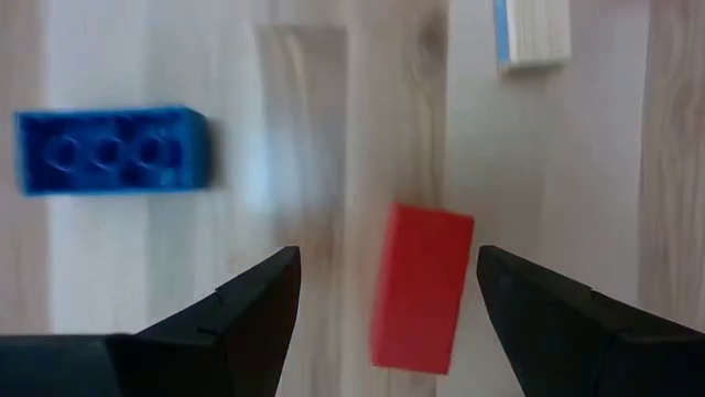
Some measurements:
**If I drag the red block seen at (430, 235) straight toward the blue brick seen at (123, 150), which way does it move in the image, left or right?**
left

**In pixel coordinates, is x of the blue brick seen at (123, 150) minus x of the red block seen at (430, 235) negative or positive?**
negative

